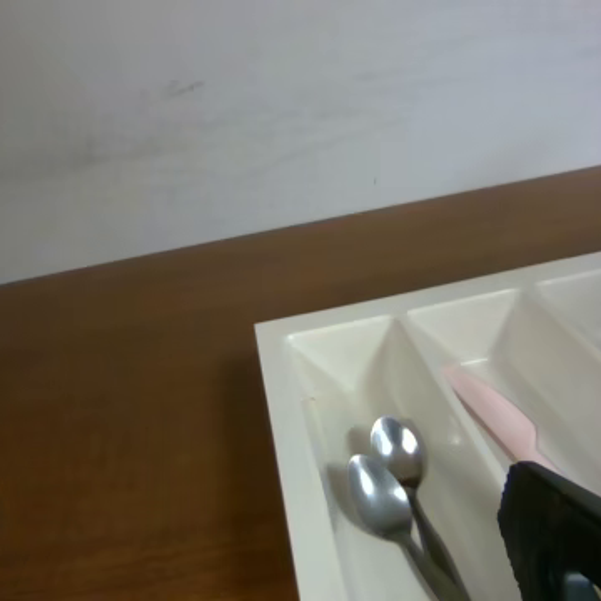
the pink utensil seen at column 489, row 414 forward offset from the gripper tips along the approach axis: 7.3 in
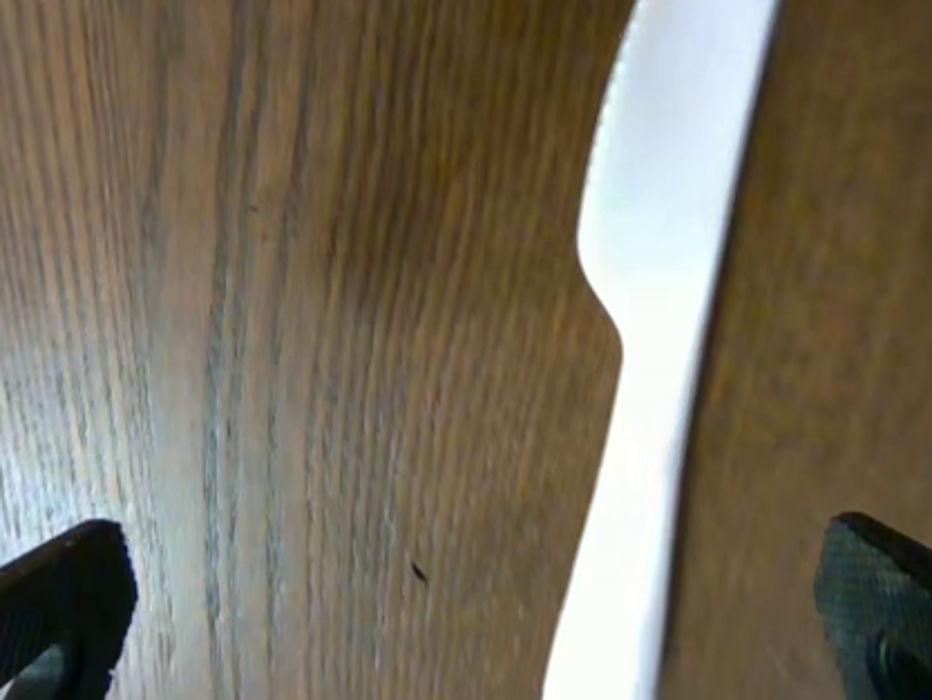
the knife seen at column 680, row 186 forward offset from the gripper tips along the approach axis: 1.6 in
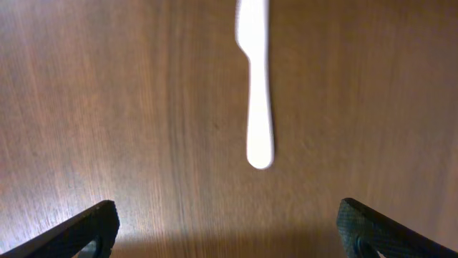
the white utensil seen at column 259, row 114 forward offset from the gripper tips along the approach axis: 4.6 in
